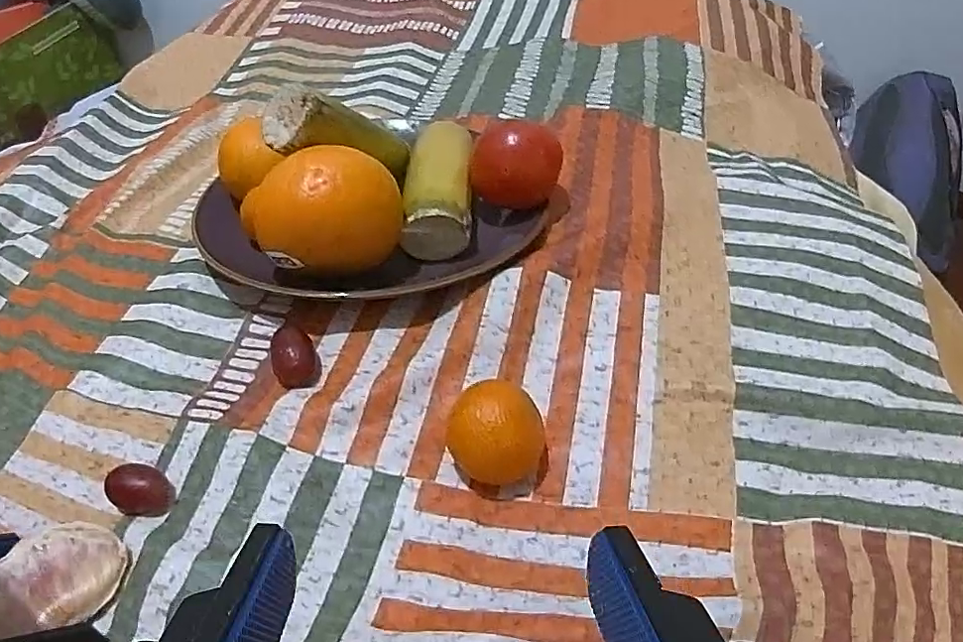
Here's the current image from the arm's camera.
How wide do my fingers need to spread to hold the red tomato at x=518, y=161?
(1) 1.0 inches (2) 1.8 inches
2
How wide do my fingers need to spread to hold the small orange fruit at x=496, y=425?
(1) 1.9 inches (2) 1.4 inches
2
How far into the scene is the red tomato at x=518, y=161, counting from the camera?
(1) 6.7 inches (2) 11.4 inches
2
